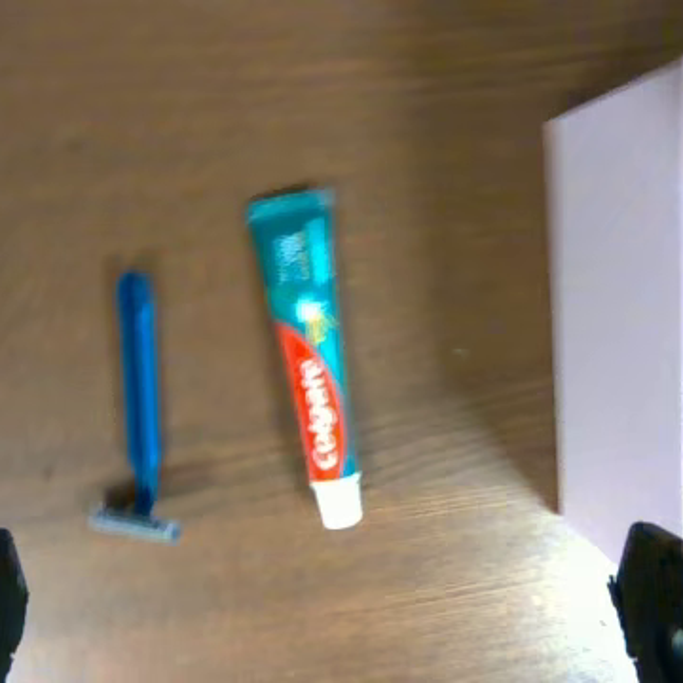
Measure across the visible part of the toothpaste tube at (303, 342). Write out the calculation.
True size ~ 14.2 cm
Endpoints: (288, 194), (321, 516)
Size in pixels = sqrt((321 - 288)**2 + (516 - 194)**2) = 324 px
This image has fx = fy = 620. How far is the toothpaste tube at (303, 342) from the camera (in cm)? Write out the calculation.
Depth = focal length * true size / size in pixels = 620 * 14.2 / 324 = 27.2 cm
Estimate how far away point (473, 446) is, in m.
0.293
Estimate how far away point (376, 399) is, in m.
0.285
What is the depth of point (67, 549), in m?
0.279
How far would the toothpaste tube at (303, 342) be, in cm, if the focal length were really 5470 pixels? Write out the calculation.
Depth = focal length * true size / size in pixels = 5470 * 14.2 / 324 = 239.7 cm
